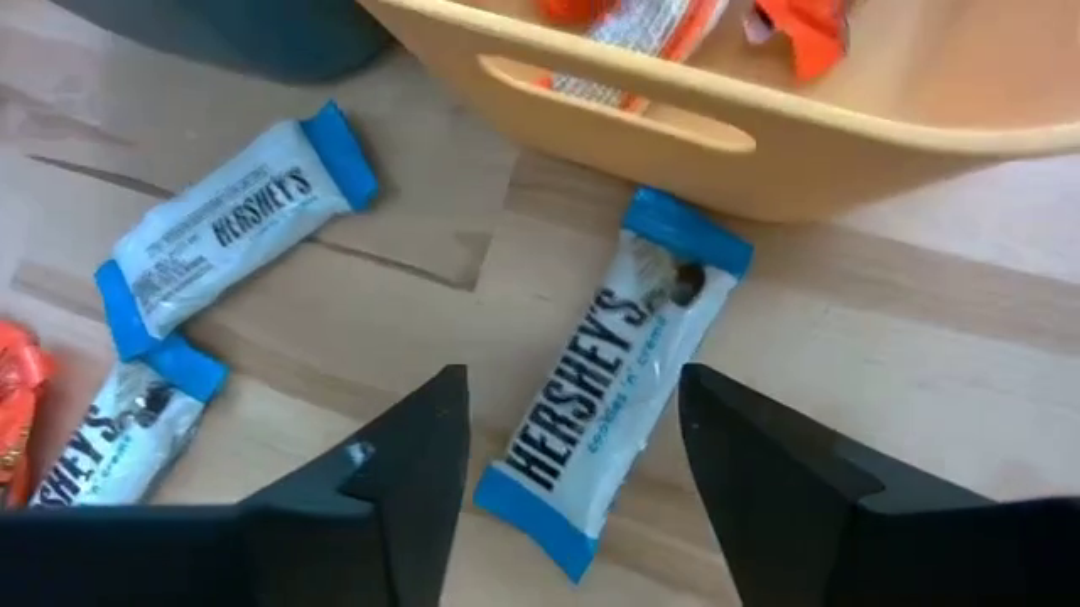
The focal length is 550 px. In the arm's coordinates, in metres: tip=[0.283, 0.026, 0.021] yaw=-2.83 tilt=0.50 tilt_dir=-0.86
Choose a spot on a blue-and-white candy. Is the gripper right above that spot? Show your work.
Blue-and-white candy: pixel (610, 397)
Spot straight below the gripper: (603, 386)
Gap right in the image ≈ 0.002 m
Gap up in the image ≈ -0.003 m
Image right, in the arm's axes = (cos(yaw), sin(yaw)) = (cos(-2.83), sin(-2.83)) = (-0.952, -0.307)
Image up, in the arm's axes = (-sin(yaw), cos(yaw)) = (0.307, -0.952)
Move = gap right × image right + gap up × image up = 0.002 × (-0.952, -0.307) + (-0.003) × (0.307, -0.952) = (-0.003, 0.002) m
Goal = tip + move = (0.283, 0.026) + (-0.003, 0.002) = (0.280, 0.028) m
Length of the move = √((-0.003)² + 0.002²) = 0.004 m
Lined up (within 0.02 m)? 0.004 < 0.02, so yes
